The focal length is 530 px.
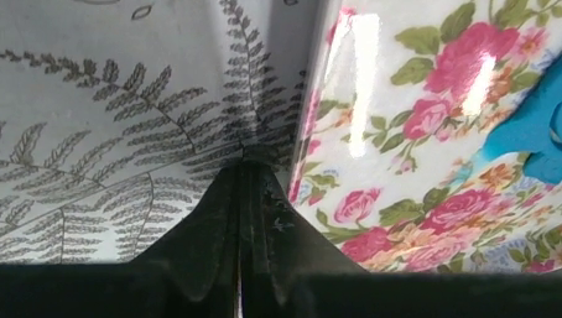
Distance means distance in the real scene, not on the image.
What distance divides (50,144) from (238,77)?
4.5 centimetres

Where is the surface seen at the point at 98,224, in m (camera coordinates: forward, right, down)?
(0.147, -0.050, 0.018)

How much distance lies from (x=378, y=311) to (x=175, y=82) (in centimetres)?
9.2

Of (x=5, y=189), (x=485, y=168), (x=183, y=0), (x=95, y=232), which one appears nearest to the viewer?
(x=183, y=0)

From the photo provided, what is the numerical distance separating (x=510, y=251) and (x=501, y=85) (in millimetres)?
139

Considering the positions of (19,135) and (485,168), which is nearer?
(19,135)

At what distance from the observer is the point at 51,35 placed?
9.7 centimetres

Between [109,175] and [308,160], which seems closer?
[109,175]

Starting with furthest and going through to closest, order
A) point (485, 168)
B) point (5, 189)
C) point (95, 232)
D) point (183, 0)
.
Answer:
point (485, 168) → point (95, 232) → point (5, 189) → point (183, 0)

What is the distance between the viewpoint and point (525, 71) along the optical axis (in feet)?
0.507

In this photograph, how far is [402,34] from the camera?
126 mm

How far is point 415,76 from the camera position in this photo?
140 millimetres

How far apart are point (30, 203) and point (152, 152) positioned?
3.3cm

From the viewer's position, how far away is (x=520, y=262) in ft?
0.897

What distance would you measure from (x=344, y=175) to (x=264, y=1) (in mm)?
72

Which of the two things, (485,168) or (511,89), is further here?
(485,168)

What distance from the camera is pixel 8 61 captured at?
0.098 metres

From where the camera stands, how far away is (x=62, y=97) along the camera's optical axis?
0.109 metres

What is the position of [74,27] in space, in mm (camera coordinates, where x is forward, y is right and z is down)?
(97, -39, -25)

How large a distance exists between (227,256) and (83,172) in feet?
0.196

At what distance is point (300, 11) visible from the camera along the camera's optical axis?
0.371 ft

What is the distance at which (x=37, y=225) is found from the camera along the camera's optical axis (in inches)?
5.44

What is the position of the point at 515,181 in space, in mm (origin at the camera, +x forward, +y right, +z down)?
(209, 89, 8)
